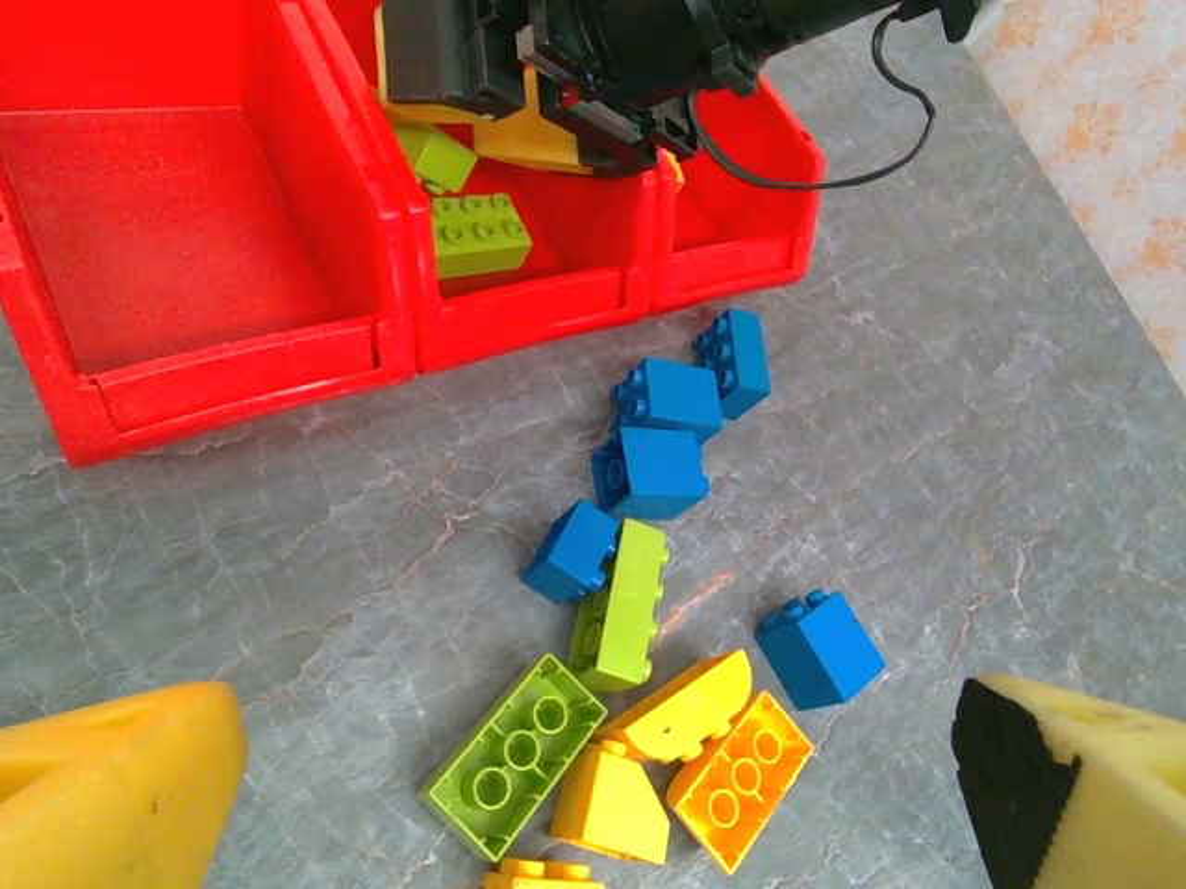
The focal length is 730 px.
With zero at the image's left edge, would a horizontal ruler reading at the long lime green brick at <616, 619> exceed one at the blue lego at <818, 647>?
1. yes
2. no
Answer: 2. no
If you listed the objects in the order a Hebrew reader scans a line, which comes last, the blue lego at <818, 647> or the long lime green brick at <616, 619>?
1. the blue lego
2. the long lime green brick
Answer: 2. the long lime green brick
